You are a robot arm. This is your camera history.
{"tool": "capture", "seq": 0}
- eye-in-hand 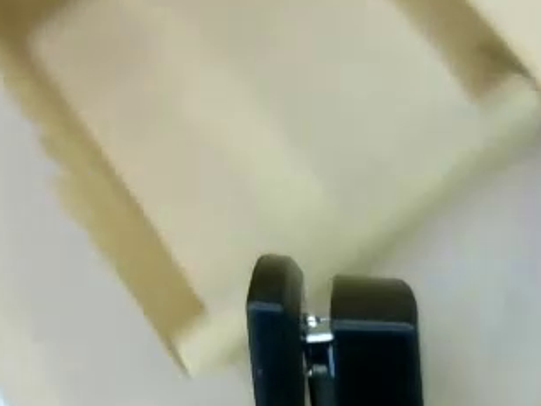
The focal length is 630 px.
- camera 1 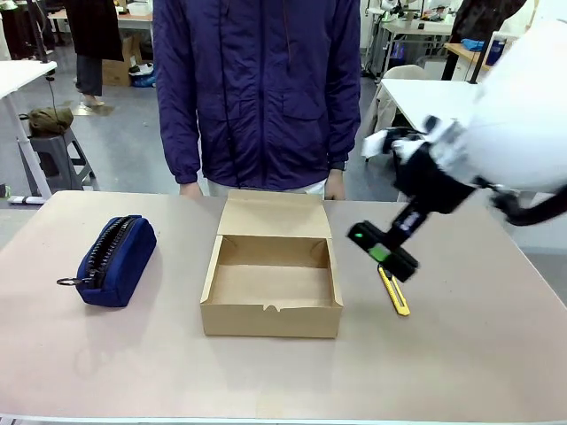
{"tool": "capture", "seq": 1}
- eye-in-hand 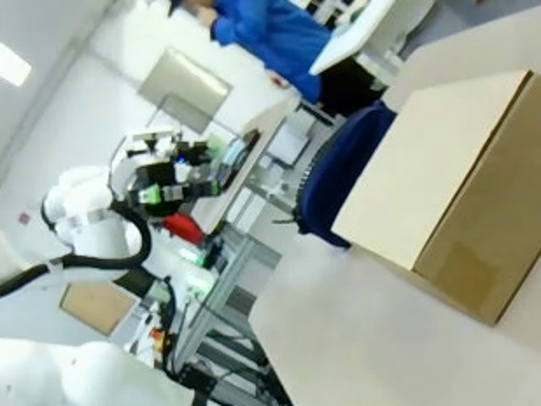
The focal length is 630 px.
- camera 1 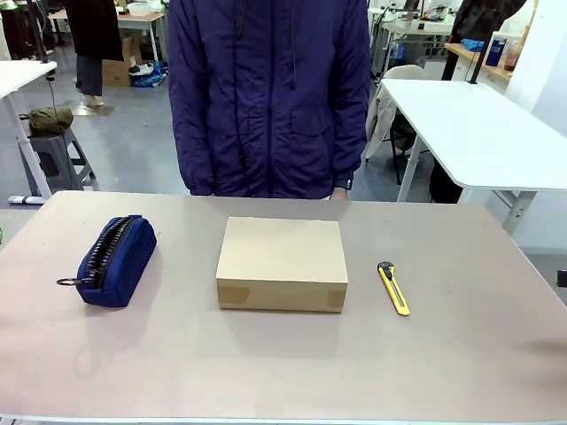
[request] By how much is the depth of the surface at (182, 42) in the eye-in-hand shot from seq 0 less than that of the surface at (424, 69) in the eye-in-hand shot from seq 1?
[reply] 69.5 centimeters
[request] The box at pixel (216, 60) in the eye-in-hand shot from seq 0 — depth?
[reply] 35.4 centimeters
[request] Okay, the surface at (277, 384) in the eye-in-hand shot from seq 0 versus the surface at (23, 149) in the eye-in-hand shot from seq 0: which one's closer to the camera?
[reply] the surface at (277, 384) in the eye-in-hand shot from seq 0
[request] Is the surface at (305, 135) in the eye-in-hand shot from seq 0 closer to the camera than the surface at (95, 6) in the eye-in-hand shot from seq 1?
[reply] yes
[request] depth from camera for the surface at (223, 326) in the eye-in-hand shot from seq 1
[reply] 252.0 centimeters
